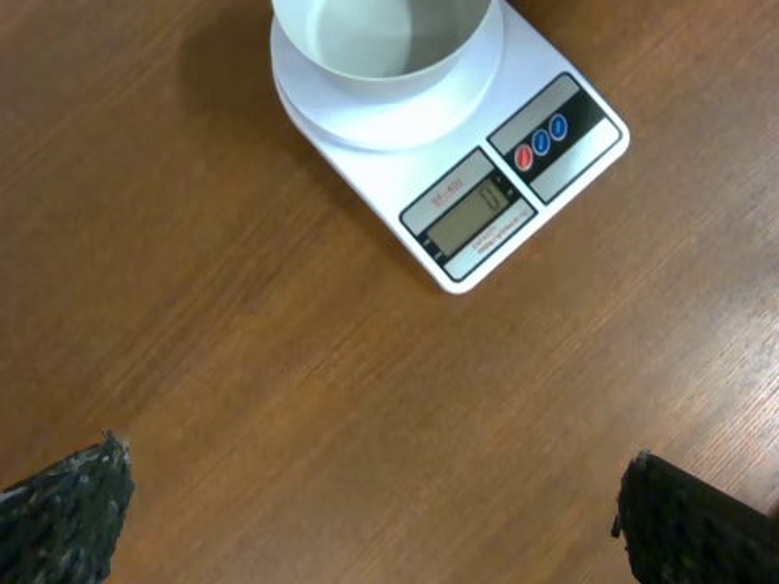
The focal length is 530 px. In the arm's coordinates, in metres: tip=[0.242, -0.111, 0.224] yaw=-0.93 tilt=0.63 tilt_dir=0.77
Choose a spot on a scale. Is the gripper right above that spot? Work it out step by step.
Scale: at (515, 179)
Spot straight below the gripper: (414, 410)
Error right in the image ≈ 0.062 m
Error up in the image ≈ 0.141 m
Image right, in the arm's axes = (cos(yaw), sin(yaw)) = (cos(-0.93), sin(-0.93)) = (0.598, -0.802)
Image up, in the arm's axes = (-sin(yaw), cos(yaw)) = (0.802, 0.598)
Move = error right × image right + error up × image up = 0.062 × (0.598, -0.802) + 0.141 × (0.802, 0.598) = (0.150, 0.035) m
Target = tip + move = (0.242, -0.111) + (0.150, 0.035) = (0.392, -0.076) m
Length of the move = √(0.150² + 0.035²) = 0.154 m
Lined up (within 0.02 m)? 0.154 ≥ 0.02, so no
